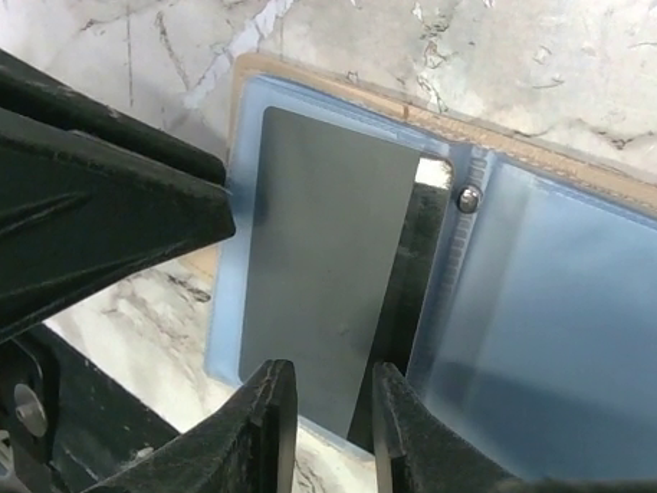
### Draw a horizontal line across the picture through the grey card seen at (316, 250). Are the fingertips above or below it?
below

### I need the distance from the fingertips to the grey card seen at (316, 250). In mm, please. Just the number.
37

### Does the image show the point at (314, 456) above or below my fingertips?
below

